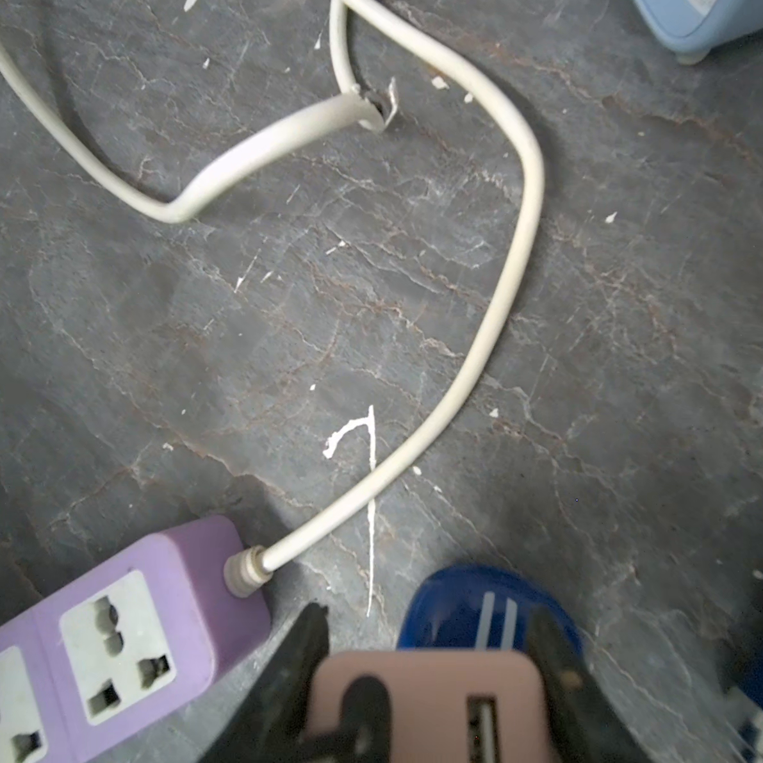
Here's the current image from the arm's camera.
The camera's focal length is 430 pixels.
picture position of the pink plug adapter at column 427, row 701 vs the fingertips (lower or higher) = lower
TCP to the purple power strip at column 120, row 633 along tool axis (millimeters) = 24
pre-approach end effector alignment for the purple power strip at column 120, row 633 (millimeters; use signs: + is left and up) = 99, -40
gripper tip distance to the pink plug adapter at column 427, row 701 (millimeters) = 24
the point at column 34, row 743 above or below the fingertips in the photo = below
